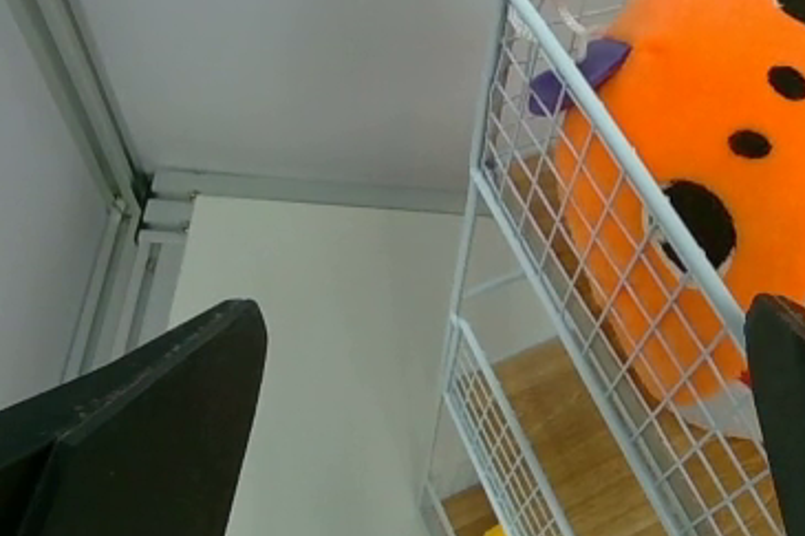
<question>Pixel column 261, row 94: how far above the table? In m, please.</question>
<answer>0.101 m</answer>
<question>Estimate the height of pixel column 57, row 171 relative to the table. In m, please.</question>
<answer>0.081 m</answer>
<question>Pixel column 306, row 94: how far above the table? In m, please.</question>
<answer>0.105 m</answer>
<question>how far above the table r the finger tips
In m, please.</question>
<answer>0.480 m</answer>
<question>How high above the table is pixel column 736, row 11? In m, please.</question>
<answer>0.498 m</answer>
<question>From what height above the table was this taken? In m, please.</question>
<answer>0.616 m</answer>
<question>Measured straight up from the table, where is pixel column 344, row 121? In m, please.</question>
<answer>0.074 m</answer>
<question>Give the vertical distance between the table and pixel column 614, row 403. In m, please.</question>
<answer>0.401 m</answer>
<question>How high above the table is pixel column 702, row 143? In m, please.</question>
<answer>0.485 m</answer>
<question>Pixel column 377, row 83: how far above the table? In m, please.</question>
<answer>0.122 m</answer>
